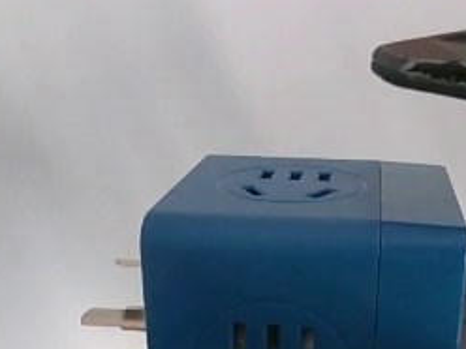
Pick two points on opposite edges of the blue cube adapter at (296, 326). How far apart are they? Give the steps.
True size ≈ 5.5 cm
Edges: (146, 319), (460, 335)
Size in pixels = √((460 − 146)² + (335 − 319)²) = 314 px
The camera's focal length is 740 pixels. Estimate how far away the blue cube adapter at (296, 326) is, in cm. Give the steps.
Distance = focal length × true size / size in pixels = 740 × 5.5 / 314 = 13.0 cm
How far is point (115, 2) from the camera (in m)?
0.321
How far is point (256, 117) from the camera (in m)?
0.369
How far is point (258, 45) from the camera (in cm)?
36.6
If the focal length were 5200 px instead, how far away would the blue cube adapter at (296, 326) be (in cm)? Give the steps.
Distance = focal length × true size / size in pixels = 5200 × 5.5 / 314 = 91.1 cm
